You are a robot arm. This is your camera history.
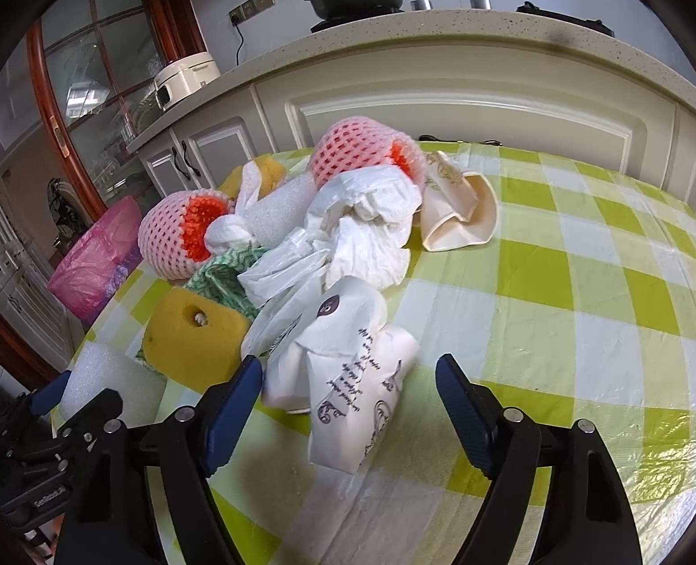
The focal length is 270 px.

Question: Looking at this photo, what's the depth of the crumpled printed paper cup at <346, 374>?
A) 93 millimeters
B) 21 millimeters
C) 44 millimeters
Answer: A

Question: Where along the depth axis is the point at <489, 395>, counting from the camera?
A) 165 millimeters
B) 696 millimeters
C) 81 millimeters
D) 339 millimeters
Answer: C

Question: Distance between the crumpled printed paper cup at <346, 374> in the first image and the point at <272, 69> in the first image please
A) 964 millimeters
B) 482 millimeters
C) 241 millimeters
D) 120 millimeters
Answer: B

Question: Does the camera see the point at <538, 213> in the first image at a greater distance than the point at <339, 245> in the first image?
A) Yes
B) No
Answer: A

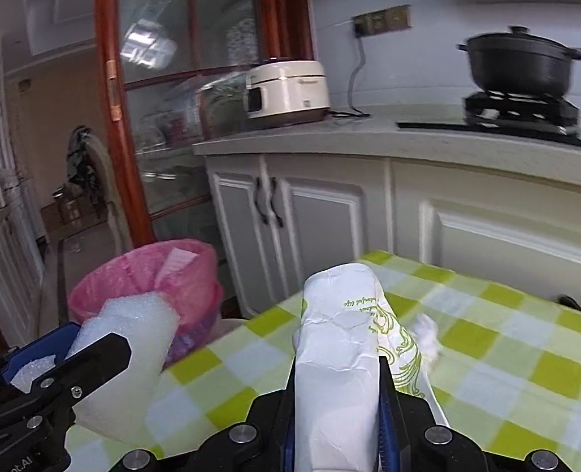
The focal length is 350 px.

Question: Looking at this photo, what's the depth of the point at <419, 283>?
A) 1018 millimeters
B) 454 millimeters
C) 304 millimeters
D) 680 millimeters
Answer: B

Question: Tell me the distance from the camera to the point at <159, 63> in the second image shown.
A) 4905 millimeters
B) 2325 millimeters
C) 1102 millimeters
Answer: C

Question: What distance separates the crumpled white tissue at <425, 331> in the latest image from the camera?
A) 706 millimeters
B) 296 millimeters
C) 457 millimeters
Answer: B

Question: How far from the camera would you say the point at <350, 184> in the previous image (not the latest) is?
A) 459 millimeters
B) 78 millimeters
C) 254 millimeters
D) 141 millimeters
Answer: D

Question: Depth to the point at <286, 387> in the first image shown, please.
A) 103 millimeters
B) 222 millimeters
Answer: A

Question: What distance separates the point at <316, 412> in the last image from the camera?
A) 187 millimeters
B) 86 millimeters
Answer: B

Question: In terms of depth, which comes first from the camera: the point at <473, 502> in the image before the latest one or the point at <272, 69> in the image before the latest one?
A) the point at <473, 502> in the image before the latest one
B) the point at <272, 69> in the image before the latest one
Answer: A

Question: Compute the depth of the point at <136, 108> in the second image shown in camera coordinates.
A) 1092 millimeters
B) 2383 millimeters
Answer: A

